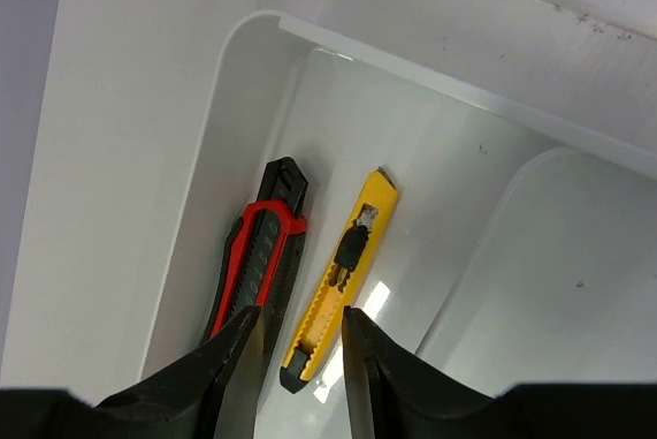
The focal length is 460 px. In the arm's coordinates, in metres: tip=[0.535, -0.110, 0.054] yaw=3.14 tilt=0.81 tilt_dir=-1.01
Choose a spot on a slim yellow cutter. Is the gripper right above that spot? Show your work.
Slim yellow cutter: at (343, 267)
Spot straight below the gripper: (348, 290)
Error right in the image ≈ -0.002 m
Error up in the image ≈ 0.009 m
Image right, in the arm's axes = (cos(yaw), sin(yaw)) = (cos(3.14), sin(3.14)) = (-1.000, 0.002)
Image up, in the arm's axes = (-sin(yaw), cos(yaw)) = (-0.002, -1.000)
Move = error right * image right + error up * image up = -0.002 * (-1.000, 0.002) + 0.009 * (-0.002, -1.000) = (0.002, -0.009) m
Goal = tip + move = (0.535, -0.110) + (0.002, -0.009) = (0.537, -0.119) m
Distance to move = sqrt(0.002^2 + (-0.009)^2) = 0.009 m
Lined up (within 0.02 m)? 0.009 < 0.02, so yes
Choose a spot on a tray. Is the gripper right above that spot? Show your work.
Tray: at (397, 129)
Spot straight below the gripper: (348, 290)
Error right in the image ≈ 0.017 m
Error up in the image ≈ 0.061 m
Image right, in the arm's axes = (cos(yaw), sin(yaw)) = (cos(3.14), sin(3.14)) = (-1.000, 0.002)
Image up, in the arm's axes = (-sin(yaw), cos(yaw)) = (-0.002, -1.000)
Move = error right * image right + error up * image up = 0.017 * (-1.000, 0.002) + 0.061 * (-0.002, -1.000) = (-0.017, -0.061) m
Goal = tip + move = (0.535, -0.110) + (-0.017, -0.061) = (0.518, -0.171) m
Distance to move = sqrt((-0.017)^2 + (-0.061)^2) = 0.063 m
Lined up (within 0.02 m)? 0.063 >= 0.02, so no
